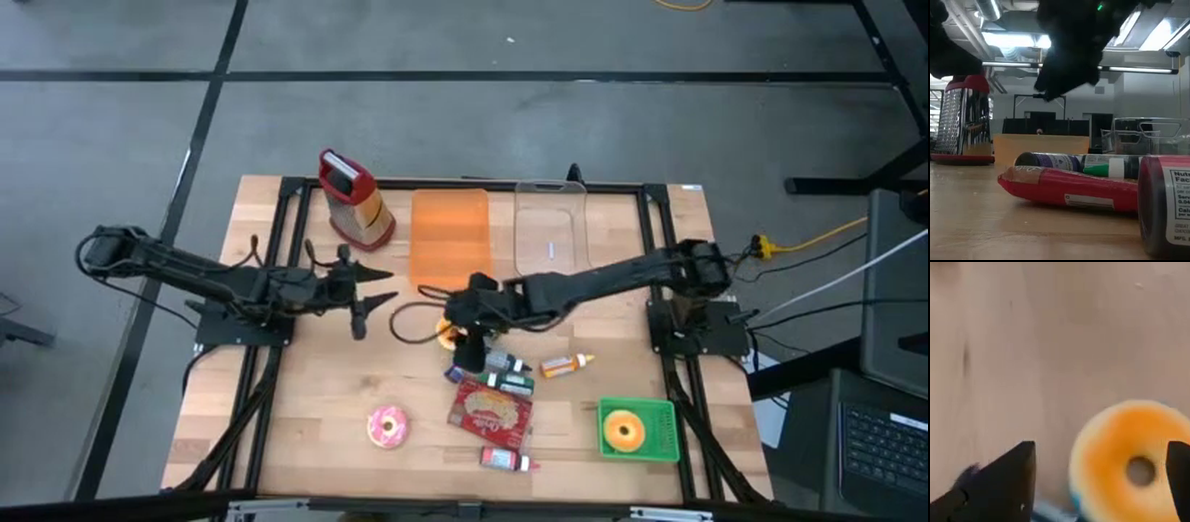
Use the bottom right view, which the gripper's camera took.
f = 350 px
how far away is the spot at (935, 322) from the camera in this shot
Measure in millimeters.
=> I'd say 257 millimeters.
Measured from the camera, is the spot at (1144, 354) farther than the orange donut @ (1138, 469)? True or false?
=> True.
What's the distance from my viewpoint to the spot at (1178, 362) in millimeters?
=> It's roughly 229 millimeters from the lens.
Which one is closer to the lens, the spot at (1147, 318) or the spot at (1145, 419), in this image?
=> The spot at (1145, 419) is in front.
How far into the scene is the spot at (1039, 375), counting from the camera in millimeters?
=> It's 237 millimeters away.
